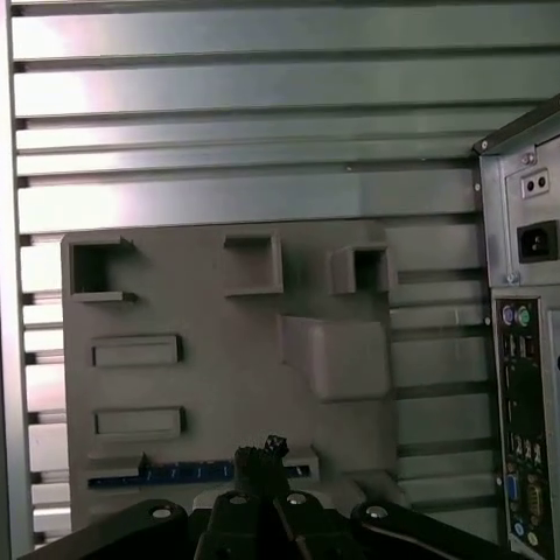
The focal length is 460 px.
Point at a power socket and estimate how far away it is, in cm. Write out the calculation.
Location: (537, 242)
Endpoints: (536, 223), (541, 262)
Apparent size = √((541 − 536)² + (262 − 223)²) = 39 px
Real size ≈ 2.4 cm
Depth = focal length × real size ÷ apparent size = 460 × 2.4 ÷ 39 = 28.3 cm
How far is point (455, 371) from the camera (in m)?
0.319
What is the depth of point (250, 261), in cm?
30.6
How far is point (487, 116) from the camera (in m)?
0.325
